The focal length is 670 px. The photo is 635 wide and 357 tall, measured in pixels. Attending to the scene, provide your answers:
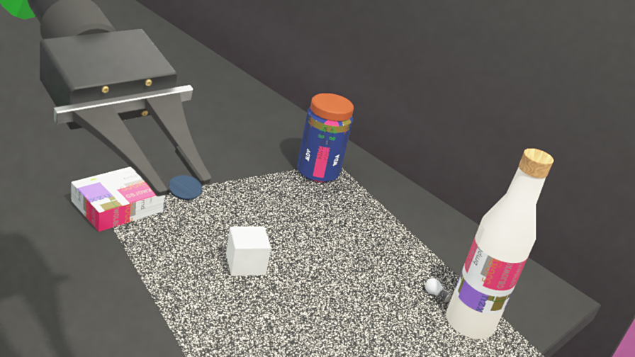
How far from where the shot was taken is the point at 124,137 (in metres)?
0.478

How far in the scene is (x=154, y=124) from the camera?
1.063 m

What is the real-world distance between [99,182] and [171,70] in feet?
1.238

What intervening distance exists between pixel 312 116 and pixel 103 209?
0.319 m

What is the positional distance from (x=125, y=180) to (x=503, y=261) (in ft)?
1.563

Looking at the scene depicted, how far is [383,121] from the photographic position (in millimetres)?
1359

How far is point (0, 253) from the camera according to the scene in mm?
755

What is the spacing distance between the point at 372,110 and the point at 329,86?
125mm

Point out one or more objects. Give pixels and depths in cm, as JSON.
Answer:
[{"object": "bulb", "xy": [437, 289], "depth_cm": 82.2}, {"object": "jar", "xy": [325, 137], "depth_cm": 96.2}, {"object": "block", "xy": [248, 251], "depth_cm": 77.9}, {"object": "box", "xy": [115, 198], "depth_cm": 82.9}]

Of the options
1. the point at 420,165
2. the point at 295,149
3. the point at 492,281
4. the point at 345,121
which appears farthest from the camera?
the point at 420,165

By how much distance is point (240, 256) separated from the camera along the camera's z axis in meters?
0.781

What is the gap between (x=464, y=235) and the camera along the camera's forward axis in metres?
0.960

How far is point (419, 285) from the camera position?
0.845 m

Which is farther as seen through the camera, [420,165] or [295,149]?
[420,165]

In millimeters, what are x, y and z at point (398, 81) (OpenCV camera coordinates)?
(157, -189, 1305)

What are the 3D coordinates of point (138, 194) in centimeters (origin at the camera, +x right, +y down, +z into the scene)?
(-22.4, 2.0, 84.6)

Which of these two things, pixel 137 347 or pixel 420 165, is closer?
pixel 137 347

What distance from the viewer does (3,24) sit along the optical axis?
1.277 m
